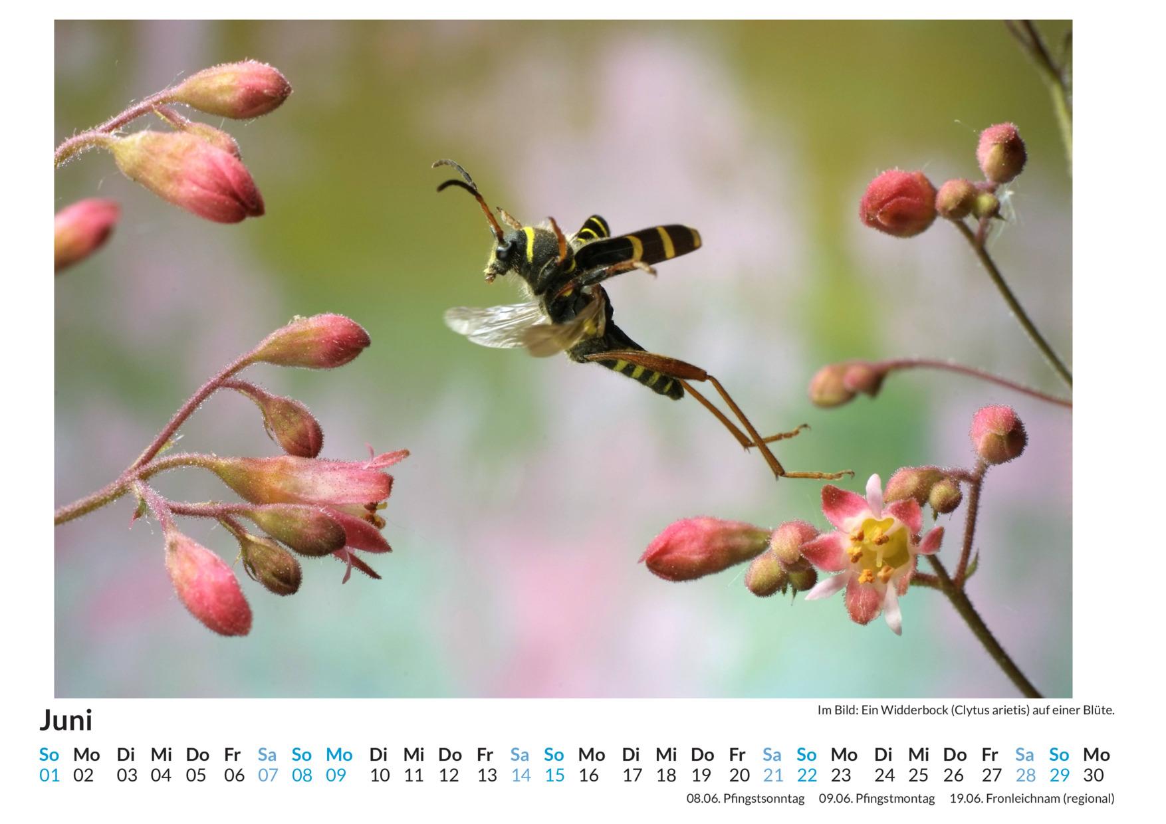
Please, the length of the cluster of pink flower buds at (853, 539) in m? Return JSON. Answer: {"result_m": 0.020}
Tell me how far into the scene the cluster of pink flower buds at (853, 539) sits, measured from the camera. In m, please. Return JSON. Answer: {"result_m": 0.084}
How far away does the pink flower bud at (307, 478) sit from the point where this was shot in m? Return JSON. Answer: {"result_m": 0.082}
